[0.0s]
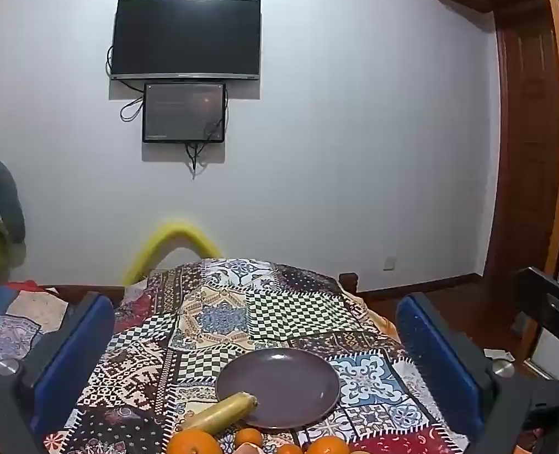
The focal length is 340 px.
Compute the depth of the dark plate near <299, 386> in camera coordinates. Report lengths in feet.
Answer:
About 1.7 feet from the camera.
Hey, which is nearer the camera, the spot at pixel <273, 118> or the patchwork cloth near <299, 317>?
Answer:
The patchwork cloth near <299, 317>.
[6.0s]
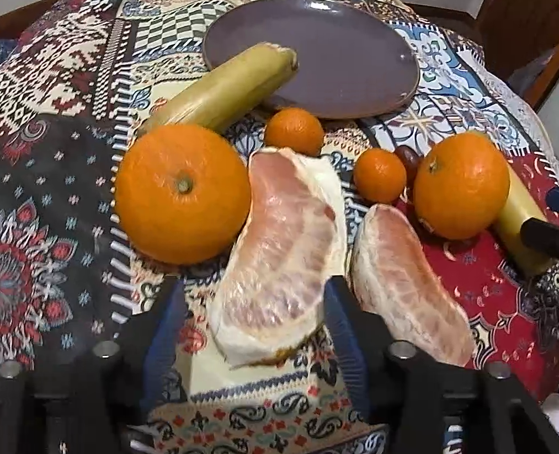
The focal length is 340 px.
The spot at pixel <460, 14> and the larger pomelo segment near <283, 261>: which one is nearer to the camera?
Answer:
The larger pomelo segment near <283, 261> is closer to the camera.
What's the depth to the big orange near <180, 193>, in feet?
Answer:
The depth is 0.4 feet.
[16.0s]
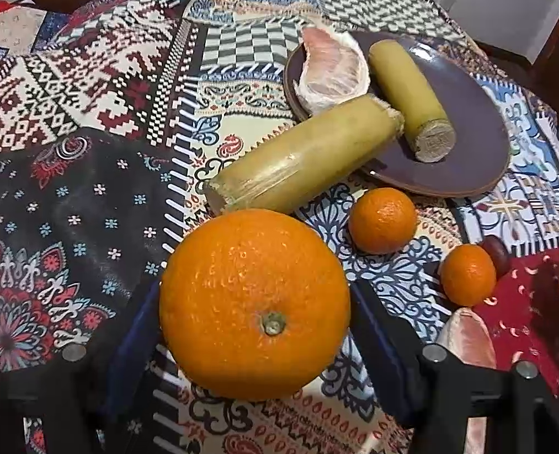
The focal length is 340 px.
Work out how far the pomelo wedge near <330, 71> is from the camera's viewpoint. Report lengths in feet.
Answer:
The pomelo wedge near <330, 71> sits about 0.7 feet away.
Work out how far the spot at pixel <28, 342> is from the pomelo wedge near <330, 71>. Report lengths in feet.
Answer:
~0.8 feet
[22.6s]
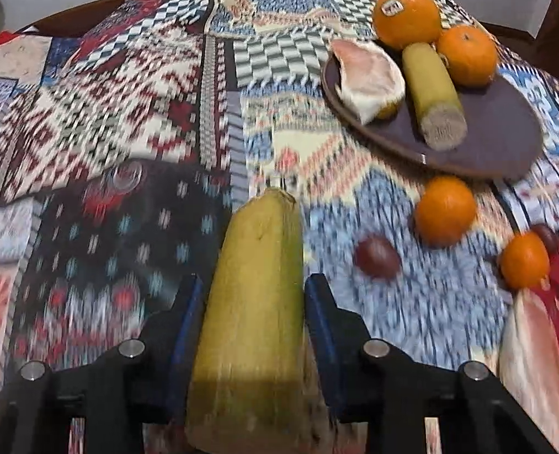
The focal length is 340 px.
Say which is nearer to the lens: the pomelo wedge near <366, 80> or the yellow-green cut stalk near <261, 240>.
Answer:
That would be the yellow-green cut stalk.
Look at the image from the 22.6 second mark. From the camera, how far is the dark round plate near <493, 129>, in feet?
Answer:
0.8 feet, roughly.
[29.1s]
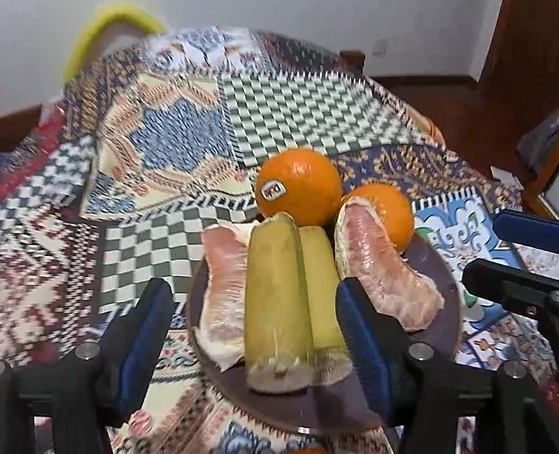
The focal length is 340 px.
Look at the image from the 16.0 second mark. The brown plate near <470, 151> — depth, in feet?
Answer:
About 0.7 feet.
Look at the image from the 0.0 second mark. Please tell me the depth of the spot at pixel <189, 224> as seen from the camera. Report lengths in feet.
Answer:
It's about 5.5 feet away.
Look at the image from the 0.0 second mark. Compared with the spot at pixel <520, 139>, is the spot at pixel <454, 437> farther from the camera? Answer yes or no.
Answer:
no
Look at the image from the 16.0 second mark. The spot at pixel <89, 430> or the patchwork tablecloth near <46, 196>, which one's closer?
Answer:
Closer: the spot at pixel <89, 430>
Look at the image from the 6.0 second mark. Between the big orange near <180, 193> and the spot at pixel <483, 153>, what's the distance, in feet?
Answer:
Straight line: 0.5 feet.
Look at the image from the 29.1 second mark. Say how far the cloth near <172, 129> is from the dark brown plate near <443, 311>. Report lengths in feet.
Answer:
I'd say 1.1 feet.
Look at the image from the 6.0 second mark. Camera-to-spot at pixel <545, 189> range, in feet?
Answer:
The spot at pixel <545, 189> sits about 0.8 feet away.
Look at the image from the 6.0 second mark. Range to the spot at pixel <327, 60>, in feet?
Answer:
Around 0.9 feet.
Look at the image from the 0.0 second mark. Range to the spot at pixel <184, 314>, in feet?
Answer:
It's 2.3 feet away.
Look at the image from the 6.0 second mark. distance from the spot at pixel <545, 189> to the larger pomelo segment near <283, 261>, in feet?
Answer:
Just about 1.0 feet.
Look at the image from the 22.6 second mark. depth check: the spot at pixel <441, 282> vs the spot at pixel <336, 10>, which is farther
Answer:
I think the spot at pixel <336, 10>.
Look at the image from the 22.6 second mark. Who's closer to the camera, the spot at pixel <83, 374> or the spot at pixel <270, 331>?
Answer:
The spot at pixel <83, 374> is the nearer one.
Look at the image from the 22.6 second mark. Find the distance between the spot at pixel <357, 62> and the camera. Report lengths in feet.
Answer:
Close to 0.8 feet.
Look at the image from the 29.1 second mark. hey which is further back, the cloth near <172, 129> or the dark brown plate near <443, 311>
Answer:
The farther one is the cloth.
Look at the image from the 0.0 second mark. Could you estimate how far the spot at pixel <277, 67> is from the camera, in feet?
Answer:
5.2 feet, roughly.
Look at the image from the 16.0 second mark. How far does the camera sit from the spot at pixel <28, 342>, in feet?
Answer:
Approximately 0.4 feet.
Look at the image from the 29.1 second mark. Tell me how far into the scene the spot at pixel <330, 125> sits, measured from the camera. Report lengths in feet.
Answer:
It's about 1.4 feet away.
